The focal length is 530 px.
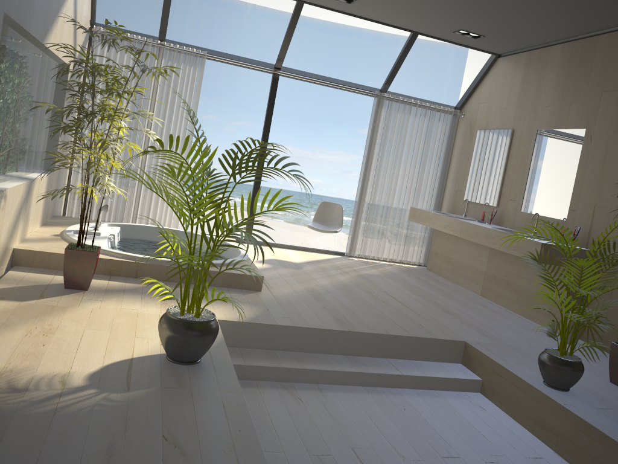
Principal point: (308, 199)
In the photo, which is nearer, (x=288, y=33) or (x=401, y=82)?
(x=288, y=33)

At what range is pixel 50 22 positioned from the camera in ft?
12.4

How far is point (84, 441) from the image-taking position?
1.84 metres

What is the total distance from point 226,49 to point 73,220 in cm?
1192

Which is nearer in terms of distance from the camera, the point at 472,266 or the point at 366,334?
the point at 366,334

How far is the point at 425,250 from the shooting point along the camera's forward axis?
6997 millimetres

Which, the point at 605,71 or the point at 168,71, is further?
the point at 168,71

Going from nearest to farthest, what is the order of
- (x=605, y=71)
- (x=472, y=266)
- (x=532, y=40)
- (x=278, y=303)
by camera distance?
(x=278, y=303)
(x=605, y=71)
(x=532, y=40)
(x=472, y=266)

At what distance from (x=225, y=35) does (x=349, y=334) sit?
1399 cm

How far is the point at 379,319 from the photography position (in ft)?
13.5

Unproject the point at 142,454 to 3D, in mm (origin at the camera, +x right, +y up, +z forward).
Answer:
(-571, -868, 1827)

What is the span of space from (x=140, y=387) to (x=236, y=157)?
116 centimetres

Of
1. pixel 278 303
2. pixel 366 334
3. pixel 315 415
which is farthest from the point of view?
pixel 278 303

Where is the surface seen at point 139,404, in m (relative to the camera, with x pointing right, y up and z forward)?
(-0.69, -0.82, 2.16)

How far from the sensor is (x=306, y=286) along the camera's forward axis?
15.6ft

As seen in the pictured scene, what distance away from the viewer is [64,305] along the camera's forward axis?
124 inches

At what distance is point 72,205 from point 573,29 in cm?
535

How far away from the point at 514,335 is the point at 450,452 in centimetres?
185

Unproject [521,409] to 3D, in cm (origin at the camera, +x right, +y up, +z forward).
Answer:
(131, -129, 328)

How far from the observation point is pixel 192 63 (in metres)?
5.94

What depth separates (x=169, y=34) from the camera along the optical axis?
15.5 metres

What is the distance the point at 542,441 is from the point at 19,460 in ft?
8.94

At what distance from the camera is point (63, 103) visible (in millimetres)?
4846
